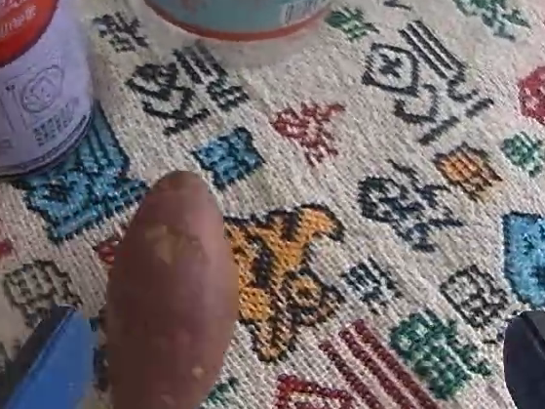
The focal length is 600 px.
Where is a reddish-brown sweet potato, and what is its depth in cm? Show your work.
Position in the image: (174, 271)
Edges: (105, 320), (236, 320)
Span in pixels = 236 - 105 = 131 px
Physical span ~ 3.5 cm
Distance = focal length * physical span / span in pixels = 600 * 3.5 / 131 = 16.0 cm
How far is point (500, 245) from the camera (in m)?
0.216
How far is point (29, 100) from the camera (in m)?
0.175
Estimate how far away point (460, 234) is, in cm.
21.7
